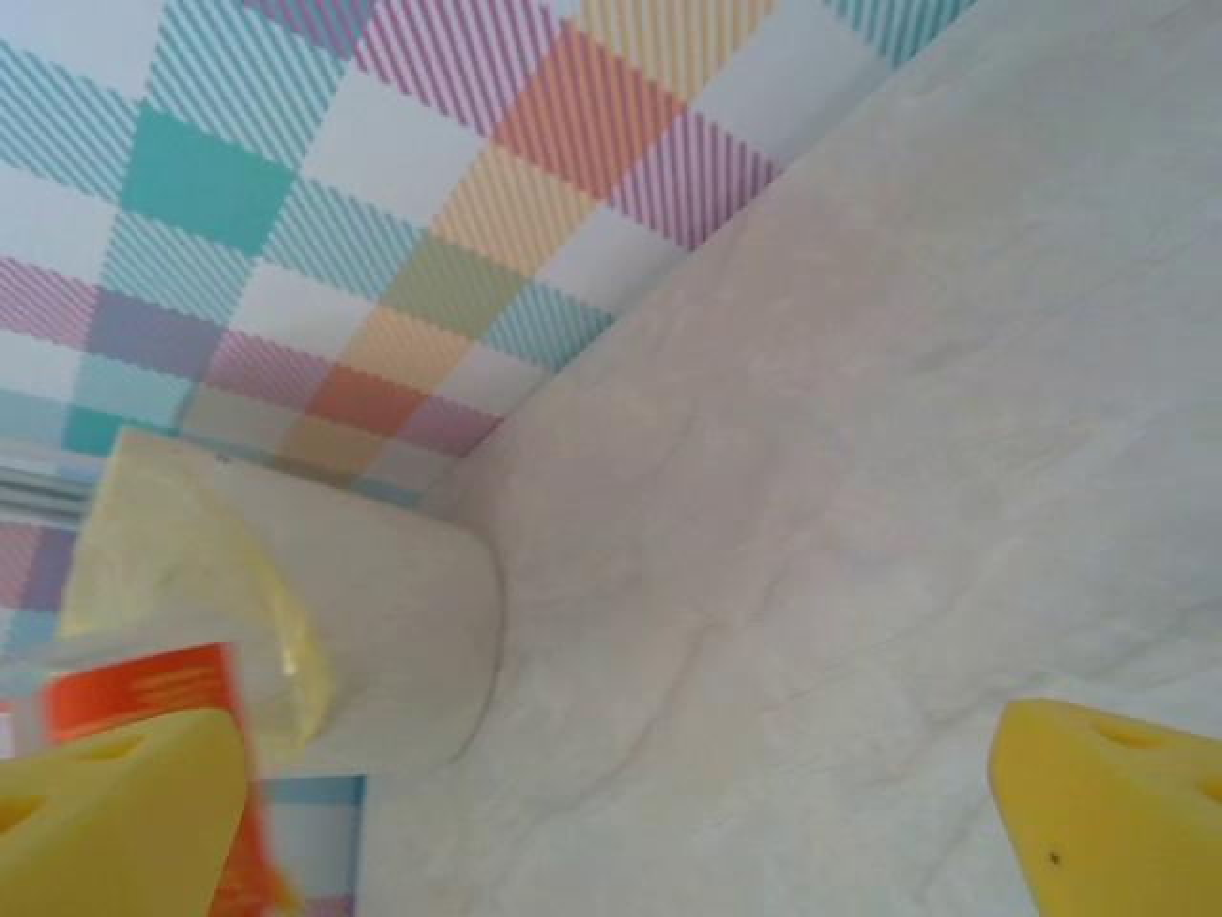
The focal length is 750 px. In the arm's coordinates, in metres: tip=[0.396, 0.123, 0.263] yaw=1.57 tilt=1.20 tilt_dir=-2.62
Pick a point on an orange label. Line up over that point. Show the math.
Orange label: at (90, 702)
Where the gripper would land: right of the picture
Offset right in the picture ≈ -0.153 m
Offset up in the picture ≈ 0.022 m
Picture right, in the arm's axes = (cos(yaw), sin(yaw)) = (cos(1.57), sin(1.57)) = (0.001, 1.000)
Picture up, in the arm's axes = (-sin(yaw), cos(yaw)) = (-1.000, 0.001)
Move = offset right × picture right + offset up × picture up = -0.153 × (0.001, 1.000) + 0.022 × (-1.000, 0.001) = (-0.022, -0.153) m
New position = tip + move = (0.396, 0.123) + (-0.022, -0.153) = (0.374, -0.030) m
Distance to move = √((-0.022)² + (-0.153)²) = 0.155 m
Lined up before moving (within 0.02 m)? 0.155 ≥ 0.02, so no
